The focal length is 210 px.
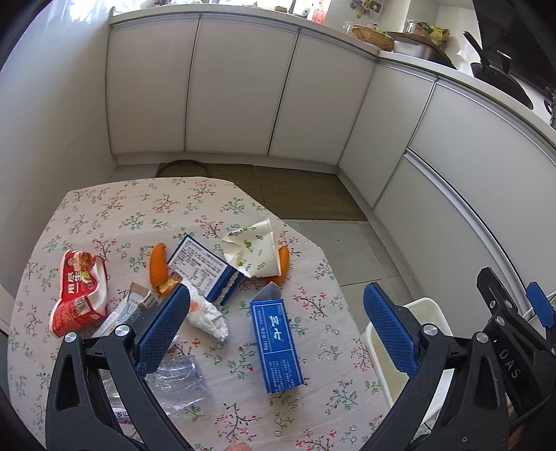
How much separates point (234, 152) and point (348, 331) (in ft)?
2.997

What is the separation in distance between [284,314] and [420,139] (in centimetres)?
74.5

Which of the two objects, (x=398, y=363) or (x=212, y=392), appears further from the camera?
(x=212, y=392)

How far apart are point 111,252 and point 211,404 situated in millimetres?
274

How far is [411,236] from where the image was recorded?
67.0 cm

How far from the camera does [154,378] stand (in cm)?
17.8

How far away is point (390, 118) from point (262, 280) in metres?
0.830

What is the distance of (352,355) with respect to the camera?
0.836 feet

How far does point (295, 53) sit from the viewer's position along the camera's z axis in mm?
670

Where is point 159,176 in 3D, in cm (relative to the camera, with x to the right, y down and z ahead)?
(-54.7, -23.5, 86.3)

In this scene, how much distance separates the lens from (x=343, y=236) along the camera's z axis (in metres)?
0.850

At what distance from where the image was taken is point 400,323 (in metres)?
0.072

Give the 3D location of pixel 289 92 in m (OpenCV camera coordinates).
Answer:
(0.051, -0.584, 0.802)

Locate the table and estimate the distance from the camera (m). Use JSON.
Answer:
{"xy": [104, 215], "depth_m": 0.315}

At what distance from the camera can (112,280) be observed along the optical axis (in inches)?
9.78

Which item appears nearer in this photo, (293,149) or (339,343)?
(339,343)

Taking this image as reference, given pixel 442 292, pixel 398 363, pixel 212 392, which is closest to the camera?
pixel 398 363

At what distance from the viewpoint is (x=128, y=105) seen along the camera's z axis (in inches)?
25.40
